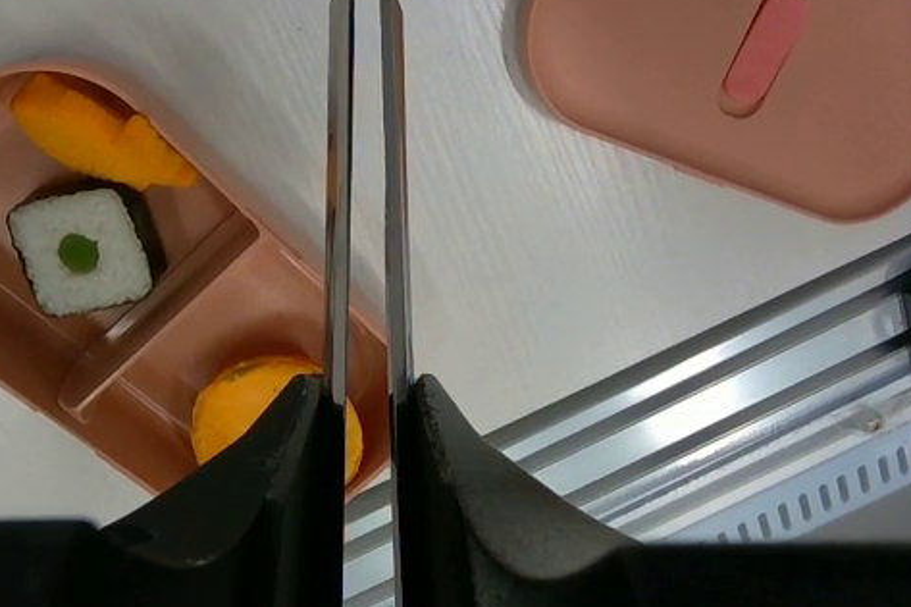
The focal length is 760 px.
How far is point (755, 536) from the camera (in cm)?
37.6
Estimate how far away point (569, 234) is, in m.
0.303
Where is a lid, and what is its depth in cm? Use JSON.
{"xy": [728, 24], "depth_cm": 27.3}
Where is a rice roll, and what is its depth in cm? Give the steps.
Location: (83, 241)
Edge pixels: (21, 265), (154, 233)
Apparent size = √((154 − 21)² + (265 − 233)²) = 137 px
Actual size ≈ 4.5 cm
Depth = focal length × actual size ÷ apparent size = 760 × 4.5 ÷ 137 = 25.0 cm
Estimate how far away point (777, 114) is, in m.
0.290
